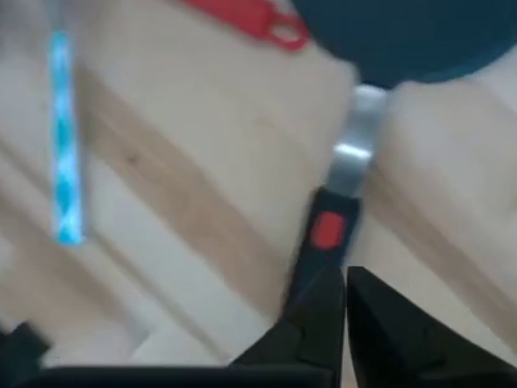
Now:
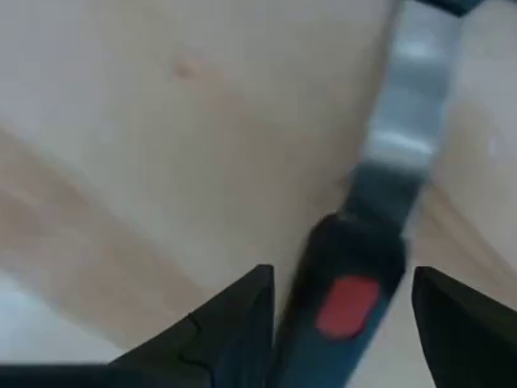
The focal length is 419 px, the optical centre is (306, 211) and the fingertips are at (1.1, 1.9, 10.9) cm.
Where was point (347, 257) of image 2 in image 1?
[328, 204]
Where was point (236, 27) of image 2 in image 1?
[282, 101]
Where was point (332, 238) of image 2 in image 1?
[320, 195]
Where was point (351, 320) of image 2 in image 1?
[330, 237]
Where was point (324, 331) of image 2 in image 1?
[317, 246]
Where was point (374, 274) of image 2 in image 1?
[340, 213]
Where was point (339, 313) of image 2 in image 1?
[324, 235]
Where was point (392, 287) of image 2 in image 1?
[353, 221]
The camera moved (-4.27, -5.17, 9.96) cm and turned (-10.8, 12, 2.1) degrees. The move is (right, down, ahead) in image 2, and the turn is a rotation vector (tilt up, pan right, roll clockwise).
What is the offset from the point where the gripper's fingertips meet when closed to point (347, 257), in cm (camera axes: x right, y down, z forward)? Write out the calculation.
In image 1: (328, 204)
Lens distortion: small
With the camera's turn undone = (328, 204) rotated by (10.8, -12, -2.1) degrees = (237, 124)
Disparity in y = 124 - 257 = -133 px
Pixels from centre = 124 - 211 = -87 px
Depth = (focal length * move down - pixels from centre * move ahead) / disparity = (419 * (-5.17) - (-87) * 9.96) / (-133) = (-2166.23 - (-866.52)) / (-133) = -1299.71 / (-133) = 9.8 cm
Right of the camera = (x - centre x) * depth / focal length = (347 - 306) * 9.8 / 419 = 1.0 cm
Down from the camera = (y - centre y) * depth / focal length = (257 - 211) * 9.8 / 419 = 1.1 cm
From the fingertips = (right, down, depth) - fingertips = (1.0, 1.1, 9.8) - (1.1, 1.9, 10.9) = (-0.1, -0.8, -1.1) cm
Would closing now pinch that exact spot? maybe
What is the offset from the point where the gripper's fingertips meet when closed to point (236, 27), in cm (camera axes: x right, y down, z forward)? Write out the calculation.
In image 1: (282, 101)
Lens distortion: small
With the camera's turn undone = (282, 101) rotated by (10.8, -12, -2.1) degrees = (180, 7)
Disparity in x = 180 - 236 = -56 px
Pixels from centre = 180 - 306 = -126 px
Depth = (focal length * move right - pixels from centre * move ahead) / disparity = (419 * (-4.27) - (-126) * 9.96) / (-56) = (-1789.13 - (-1254.96)) / (-56) = -534.17 / (-56) = 9.5 cm
Right of the camera = (x - centre x) * depth / focal length = (236 - 306) * 9.5 / 419 = -1.6 cm
Down from the camera = (y - centre y) * depth / focal length = (27 - 211) * 9.5 / 419 = -4.2 cm
From the fingertips = (right, down, depth) - fingertips = (-1.6, -4.2, 9.5) - (1.1, 1.9, 10.9) = (-2.7, -6.1, -1.4) cm
Would closing now pinch that exact spot? no
